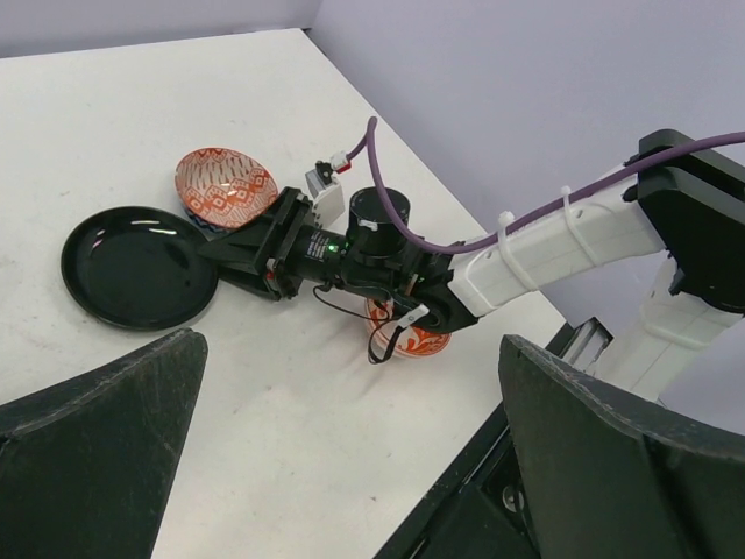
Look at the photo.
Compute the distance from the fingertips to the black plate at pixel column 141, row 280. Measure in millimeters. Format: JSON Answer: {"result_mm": 436}
